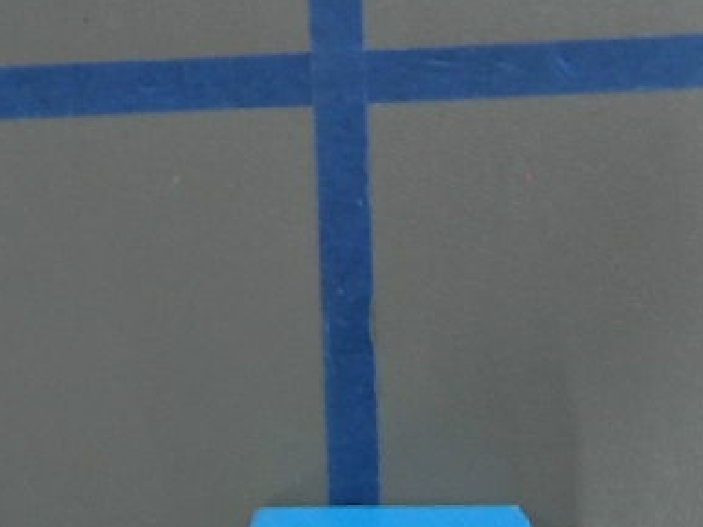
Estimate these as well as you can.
In camera coordinates, pixel [476, 15] has a depth of 15.7cm.
Pixel [623, 125] is at a depth of 15.9cm.
As the crow flies, pixel [476, 15] to pixel [182, 72] is 5.6cm.
The distance between the camera and pixel [43, 149] comes out to 16.0cm.
